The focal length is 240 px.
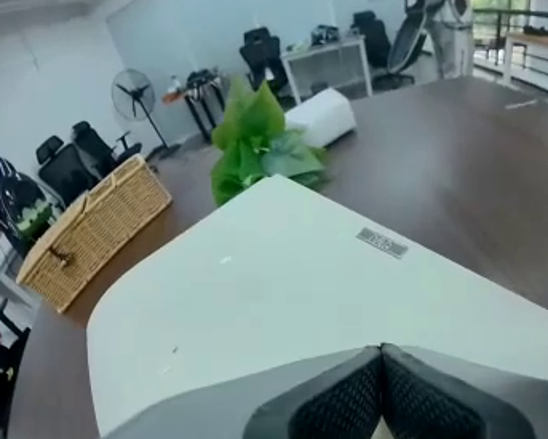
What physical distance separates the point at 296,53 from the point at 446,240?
3.092m

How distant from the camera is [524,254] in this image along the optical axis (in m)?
0.125

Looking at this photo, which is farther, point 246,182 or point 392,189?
point 246,182

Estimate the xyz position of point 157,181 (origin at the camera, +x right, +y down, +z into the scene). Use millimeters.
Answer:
(-215, -69, 462)

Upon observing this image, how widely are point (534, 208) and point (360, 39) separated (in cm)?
307.2

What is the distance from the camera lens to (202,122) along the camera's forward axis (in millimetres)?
3805

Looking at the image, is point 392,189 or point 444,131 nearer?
point 392,189

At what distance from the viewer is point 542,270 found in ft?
0.355

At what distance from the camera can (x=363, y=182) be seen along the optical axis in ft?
0.929

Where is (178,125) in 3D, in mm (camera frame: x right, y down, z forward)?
(-1606, -1485, 4006)

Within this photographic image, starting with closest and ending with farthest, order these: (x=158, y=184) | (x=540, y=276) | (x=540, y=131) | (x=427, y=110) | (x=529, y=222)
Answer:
(x=540, y=276) → (x=529, y=222) → (x=540, y=131) → (x=427, y=110) → (x=158, y=184)

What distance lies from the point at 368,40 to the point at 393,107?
336.4cm

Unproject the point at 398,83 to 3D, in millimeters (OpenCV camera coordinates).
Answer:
(1594, -1971, 2836)

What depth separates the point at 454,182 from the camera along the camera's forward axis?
21.7 centimetres

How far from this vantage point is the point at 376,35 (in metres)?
2.727

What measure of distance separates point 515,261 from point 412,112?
35.6 cm

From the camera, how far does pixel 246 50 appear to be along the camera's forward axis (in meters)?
2.850

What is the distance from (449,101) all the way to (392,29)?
3.820m

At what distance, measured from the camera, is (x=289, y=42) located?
3152 mm

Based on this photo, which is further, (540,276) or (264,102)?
(264,102)

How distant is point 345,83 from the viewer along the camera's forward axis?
3.290m

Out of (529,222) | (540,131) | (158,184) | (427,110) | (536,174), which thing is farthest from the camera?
(158,184)

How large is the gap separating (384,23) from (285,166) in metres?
4.052
